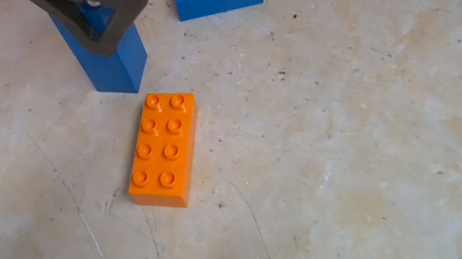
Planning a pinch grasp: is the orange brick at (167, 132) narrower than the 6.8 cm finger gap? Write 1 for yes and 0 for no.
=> 1
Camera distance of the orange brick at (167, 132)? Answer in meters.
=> 0.241 m.
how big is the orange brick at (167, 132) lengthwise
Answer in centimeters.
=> 6.5 cm.
